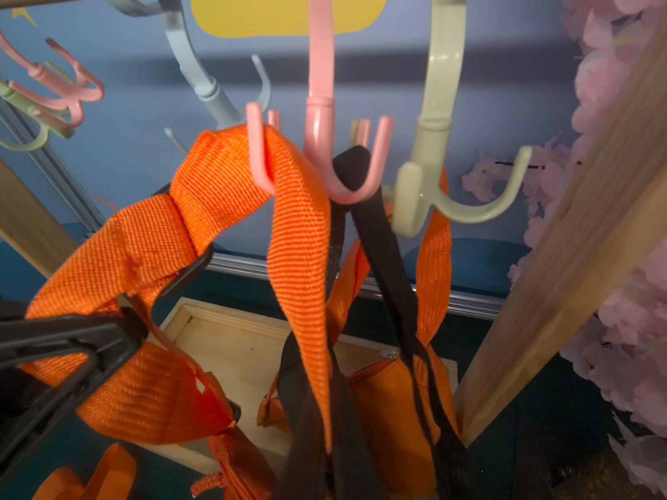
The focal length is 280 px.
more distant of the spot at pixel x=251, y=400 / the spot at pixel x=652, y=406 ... The spot at pixel x=251, y=400.
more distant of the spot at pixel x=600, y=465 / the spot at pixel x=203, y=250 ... The spot at pixel x=600, y=465.
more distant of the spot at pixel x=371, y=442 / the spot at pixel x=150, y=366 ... The spot at pixel x=371, y=442.
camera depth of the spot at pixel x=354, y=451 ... 67 millimeters.
